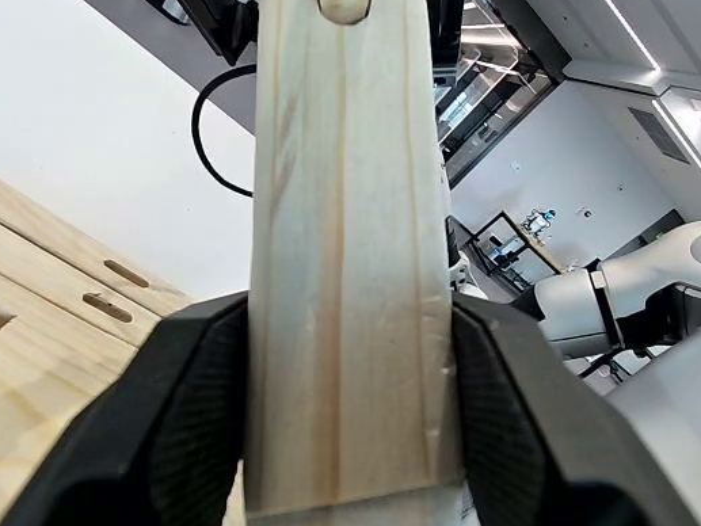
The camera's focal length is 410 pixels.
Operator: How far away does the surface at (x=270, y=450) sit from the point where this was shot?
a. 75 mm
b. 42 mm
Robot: a
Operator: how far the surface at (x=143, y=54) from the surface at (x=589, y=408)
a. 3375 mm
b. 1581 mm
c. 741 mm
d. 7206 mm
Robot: c
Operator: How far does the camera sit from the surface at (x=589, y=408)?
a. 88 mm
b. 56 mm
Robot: b
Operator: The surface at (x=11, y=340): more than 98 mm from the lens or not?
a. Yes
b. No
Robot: a
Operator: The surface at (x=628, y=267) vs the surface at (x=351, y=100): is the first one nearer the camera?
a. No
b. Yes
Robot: a
